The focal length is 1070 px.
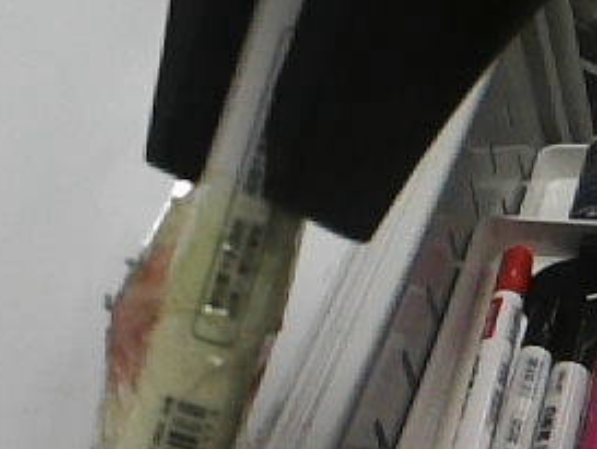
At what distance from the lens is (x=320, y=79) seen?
13.7 centimetres

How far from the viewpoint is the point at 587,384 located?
47.7 centimetres

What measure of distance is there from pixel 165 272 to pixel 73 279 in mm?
139

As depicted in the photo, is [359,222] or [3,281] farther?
[3,281]

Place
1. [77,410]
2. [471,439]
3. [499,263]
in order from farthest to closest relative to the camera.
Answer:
1. [499,263]
2. [471,439]
3. [77,410]

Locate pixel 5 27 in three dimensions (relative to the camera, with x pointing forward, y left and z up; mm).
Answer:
(312, 87, 58)

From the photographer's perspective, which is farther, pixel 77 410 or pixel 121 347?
pixel 77 410

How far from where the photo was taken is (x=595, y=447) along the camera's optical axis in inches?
17.62

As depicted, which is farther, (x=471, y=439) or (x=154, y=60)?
(x=471, y=439)

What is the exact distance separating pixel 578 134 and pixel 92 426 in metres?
0.492

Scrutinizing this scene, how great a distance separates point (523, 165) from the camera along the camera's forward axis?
64.4 centimetres

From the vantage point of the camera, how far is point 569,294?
0.523 m

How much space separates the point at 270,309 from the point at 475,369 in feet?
1.190

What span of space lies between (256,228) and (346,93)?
21 millimetres

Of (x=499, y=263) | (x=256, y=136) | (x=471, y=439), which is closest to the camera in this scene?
(x=256, y=136)

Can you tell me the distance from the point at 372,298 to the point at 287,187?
0.192 m

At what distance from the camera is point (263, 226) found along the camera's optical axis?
0.472ft

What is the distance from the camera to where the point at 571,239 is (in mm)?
552

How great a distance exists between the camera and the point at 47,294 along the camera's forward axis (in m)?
0.273

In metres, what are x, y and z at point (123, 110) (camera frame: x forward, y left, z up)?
(0.317, 0.052, 0.034)

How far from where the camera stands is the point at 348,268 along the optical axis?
1.098 feet

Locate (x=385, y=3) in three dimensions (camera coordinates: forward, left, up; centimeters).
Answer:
(13.8, -1.1, 2.8)
